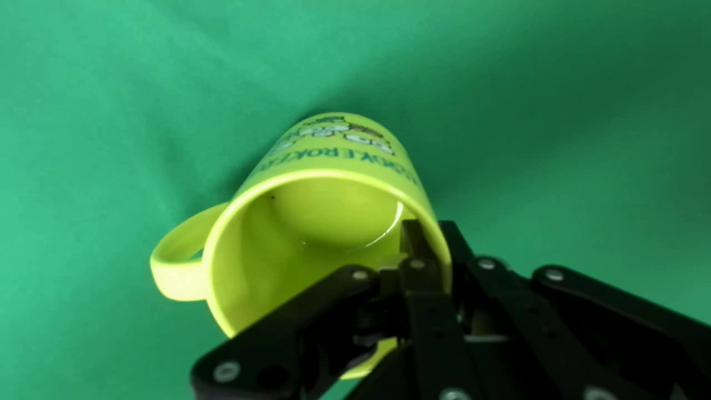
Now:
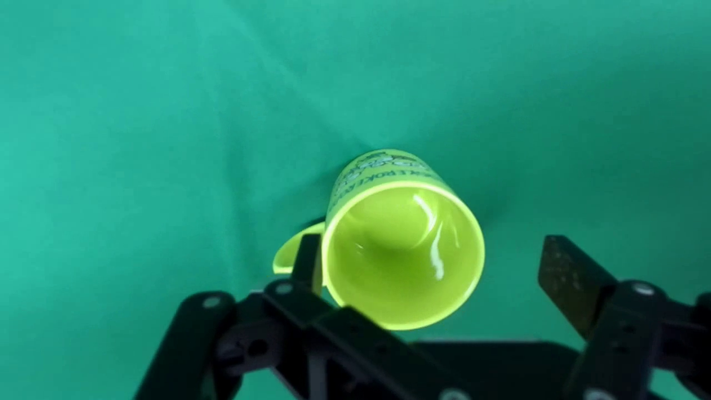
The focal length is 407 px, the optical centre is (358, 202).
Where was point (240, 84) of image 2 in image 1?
[152, 71]
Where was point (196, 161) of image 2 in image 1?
[130, 178]
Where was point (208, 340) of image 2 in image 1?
on the gripper
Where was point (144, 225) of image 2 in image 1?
[94, 265]
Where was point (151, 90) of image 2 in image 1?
[47, 104]
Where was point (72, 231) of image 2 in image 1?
[16, 289]
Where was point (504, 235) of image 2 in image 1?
[521, 183]
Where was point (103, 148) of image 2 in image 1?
[14, 187]
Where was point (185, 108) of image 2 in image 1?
[95, 116]
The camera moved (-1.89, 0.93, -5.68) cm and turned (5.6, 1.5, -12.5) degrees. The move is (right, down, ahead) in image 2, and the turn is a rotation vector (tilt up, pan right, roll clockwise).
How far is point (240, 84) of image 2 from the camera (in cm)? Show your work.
Match in image 1: (152, 71)
Lens distortion: small
Without the rotation = (152, 71) rotated by (-5.6, -1.5, 12.5) degrees = (174, 71)
Shift in x = 174 - 240 = -66 px
Pixels from centre = 174 - 358 = -184 px
Depth = (focal length × move right - pixels from centre × move ahead) / shift = (407 × (-1.89) - (-184) × (-5.68)) / (-66) = (-769.23 - 1045.12) / (-66) = -1814.35 / (-66) = 27.5 cm
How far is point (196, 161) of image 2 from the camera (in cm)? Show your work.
Match in image 1: (130, 178)
Lens distortion: small
Without the rotation = (130, 178) rotated by (-5.6, -1.5, 12.5) degrees = (124, 167)
Shift in x = 124 - 196 = -72 px
Pixels from centre = 124 - 358 = -234 px
Depth = (focal length × move right - pixels from centre × move ahead) / shift = (407 × (-1.89) - (-234) × (-5.68)) / (-72) = (-769.23 - 1329.12) / (-72) = -2098.35 / (-72) = 29.1 cm
